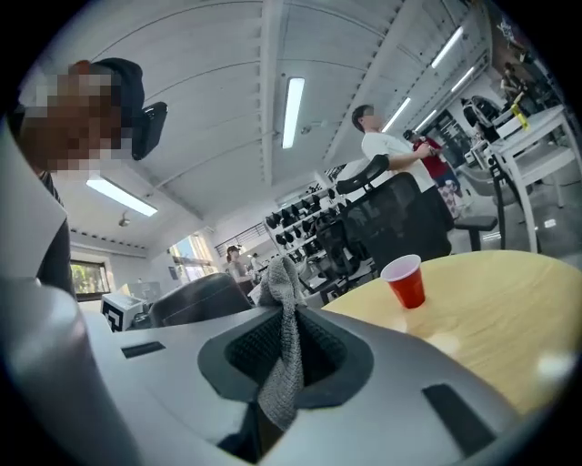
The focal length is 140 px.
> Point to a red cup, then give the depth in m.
406,280, 0.17 metres
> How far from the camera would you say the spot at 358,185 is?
0.78 metres
